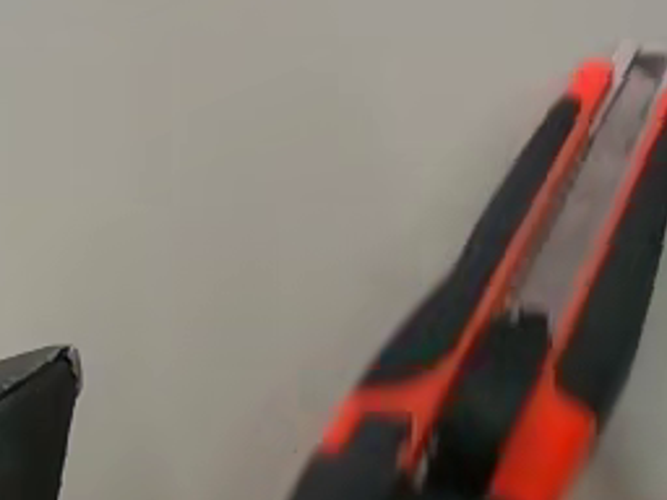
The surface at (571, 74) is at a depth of 23.6 centimetres.
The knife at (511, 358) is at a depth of 16.1 centimetres.
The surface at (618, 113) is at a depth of 21.4 centimetres.
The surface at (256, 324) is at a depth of 18.4 centimetres.
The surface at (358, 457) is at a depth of 15.3 centimetres.
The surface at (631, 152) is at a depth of 20.3 centimetres.
